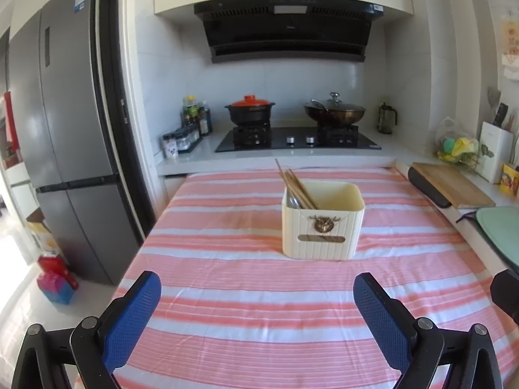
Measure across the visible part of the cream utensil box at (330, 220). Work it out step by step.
True size ≈ 15.7 cm
Edges: (281, 218), (362, 222)
Size in the image = √((362 − 281)² + (222 − 218)²) = 81 px
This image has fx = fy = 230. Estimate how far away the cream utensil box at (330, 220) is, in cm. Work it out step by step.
Depth = focal length × true size ÷ size in the image = 230 × 15.7 ÷ 81 = 44.6 cm
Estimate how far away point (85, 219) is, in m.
1.027
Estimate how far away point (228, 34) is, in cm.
95.1
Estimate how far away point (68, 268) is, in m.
1.319
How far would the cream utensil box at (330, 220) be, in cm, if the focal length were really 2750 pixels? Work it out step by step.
Depth = focal length × true size ÷ size in the image = 2750 × 15.7 ÷ 81 = 533.0 cm
